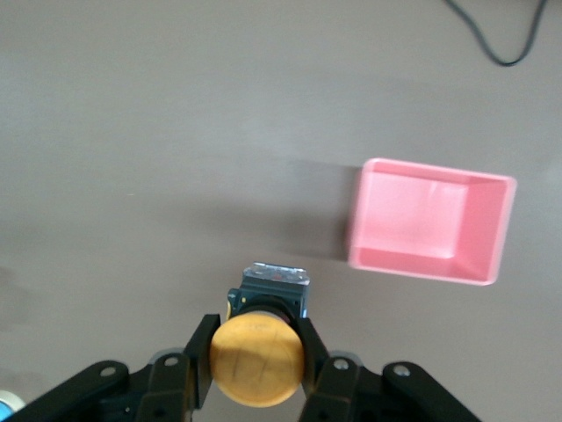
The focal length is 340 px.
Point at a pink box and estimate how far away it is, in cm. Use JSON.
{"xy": [430, 220], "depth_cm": 40.0}
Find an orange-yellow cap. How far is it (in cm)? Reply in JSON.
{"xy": [256, 359], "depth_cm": 13.0}
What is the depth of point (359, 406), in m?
0.105
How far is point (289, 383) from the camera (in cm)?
13.1
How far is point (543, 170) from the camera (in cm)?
39.5
